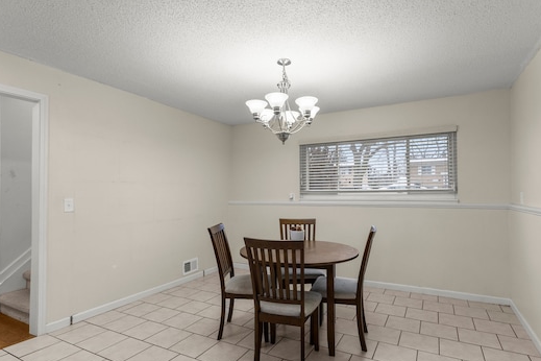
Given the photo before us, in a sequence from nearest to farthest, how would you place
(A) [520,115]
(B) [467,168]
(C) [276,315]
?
(C) [276,315], (A) [520,115], (B) [467,168]

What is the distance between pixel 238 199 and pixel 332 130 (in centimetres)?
186

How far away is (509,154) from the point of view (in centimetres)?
309

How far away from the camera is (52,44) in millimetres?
2404

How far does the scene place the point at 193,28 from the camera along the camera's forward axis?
2.13 m

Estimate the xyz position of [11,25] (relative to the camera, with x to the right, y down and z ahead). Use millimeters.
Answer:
(-1733, -1035, 2165)

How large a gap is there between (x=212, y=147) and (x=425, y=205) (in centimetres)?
309

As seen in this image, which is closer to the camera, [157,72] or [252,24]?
[252,24]

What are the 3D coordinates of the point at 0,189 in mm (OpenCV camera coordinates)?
(-2904, 107, 3378)

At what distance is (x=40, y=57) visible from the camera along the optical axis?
264 cm

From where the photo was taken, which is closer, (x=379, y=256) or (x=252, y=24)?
(x=252, y=24)

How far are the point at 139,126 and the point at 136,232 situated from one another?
1217 millimetres

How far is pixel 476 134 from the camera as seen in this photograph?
10.6 ft

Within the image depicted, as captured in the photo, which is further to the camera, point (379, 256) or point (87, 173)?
point (379, 256)

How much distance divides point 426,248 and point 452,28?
7.92ft

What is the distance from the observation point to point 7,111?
3.48 m

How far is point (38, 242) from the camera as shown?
2.65 metres

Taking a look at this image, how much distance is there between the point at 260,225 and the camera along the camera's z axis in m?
4.60

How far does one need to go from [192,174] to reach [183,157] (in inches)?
10.9

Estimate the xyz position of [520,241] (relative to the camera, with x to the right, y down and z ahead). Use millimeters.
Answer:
(2381, 581, 2665)

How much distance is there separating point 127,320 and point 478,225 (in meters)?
3.83

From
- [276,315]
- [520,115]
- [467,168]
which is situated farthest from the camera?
[467,168]

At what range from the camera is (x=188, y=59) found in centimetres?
261
